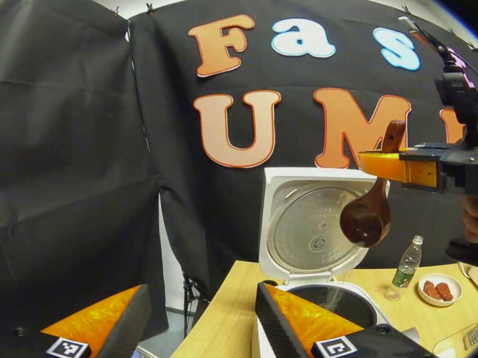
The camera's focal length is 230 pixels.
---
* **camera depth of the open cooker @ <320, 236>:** 39.7 cm
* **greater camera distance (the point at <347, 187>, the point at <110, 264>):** the point at <110, 264>
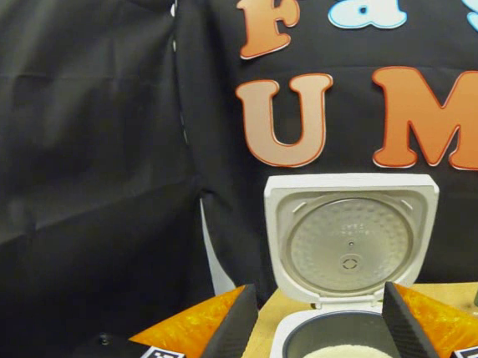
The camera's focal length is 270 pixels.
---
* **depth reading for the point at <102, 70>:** 65.4 cm
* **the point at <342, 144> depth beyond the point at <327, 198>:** 36.1 cm
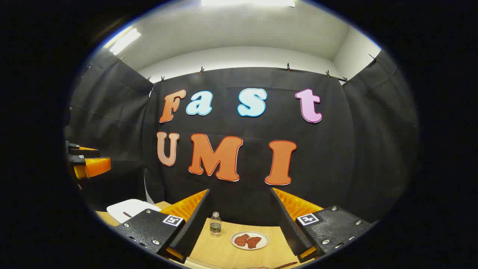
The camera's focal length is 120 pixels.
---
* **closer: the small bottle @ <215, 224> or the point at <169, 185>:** the small bottle @ <215, 224>
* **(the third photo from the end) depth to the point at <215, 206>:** 94.1 cm
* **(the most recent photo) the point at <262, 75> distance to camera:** 77.2 cm
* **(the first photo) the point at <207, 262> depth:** 104.4 cm
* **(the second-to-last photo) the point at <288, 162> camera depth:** 81.2 cm
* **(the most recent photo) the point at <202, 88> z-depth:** 83.5 cm
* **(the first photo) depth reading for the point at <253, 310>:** 52.2 cm
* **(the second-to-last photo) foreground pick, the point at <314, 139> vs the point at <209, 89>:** the point at <314, 139>
